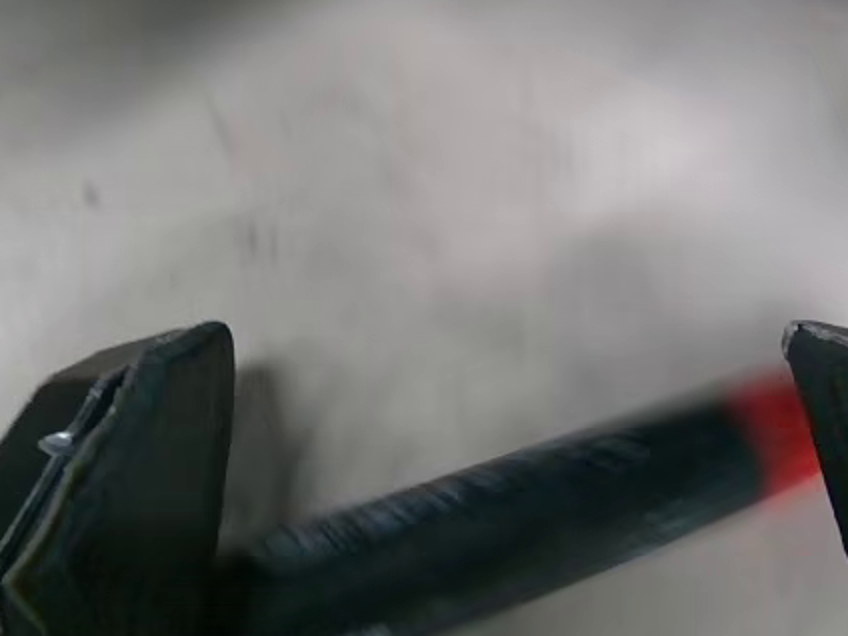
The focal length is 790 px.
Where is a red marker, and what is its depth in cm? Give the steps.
Position in the image: (487, 541)
Edges: (454, 473), (504, 608)
Apparent span = √((504 - 454)² + (608 - 473)²) = 144 px
Actual span ≈ 1.7 cm
Depth = focal length · actual span / apparent span = 790 · 1.7 / 144 = 9.3 cm
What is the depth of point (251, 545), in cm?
9.3
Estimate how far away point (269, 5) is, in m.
0.138
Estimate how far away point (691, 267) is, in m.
0.129
